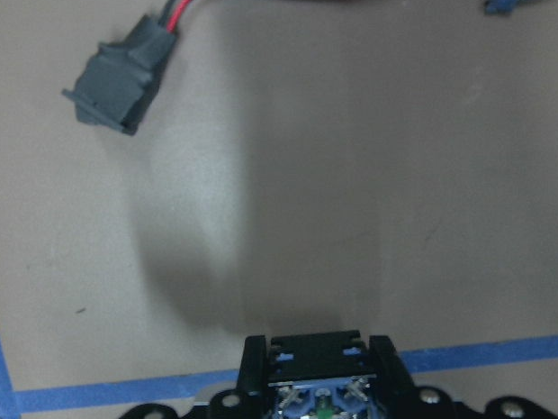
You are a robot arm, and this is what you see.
For pixel column 393, row 386 versus pixel column 35, row 226, closer to the camera is pixel column 393, row 386.
In this photo, of pixel column 33, row 40 and pixel column 482, row 367, the more distant one is pixel column 482, row 367.
The estimated depth of pixel column 507, row 375 from the camera is 7 inches.
The depth of pixel column 137, row 267 is 6 inches.
Pixel column 115, row 335 is at a depth of 6 inches.
The estimated distance from pixel column 393, row 386 to pixel column 33, row 40 is 6 inches.
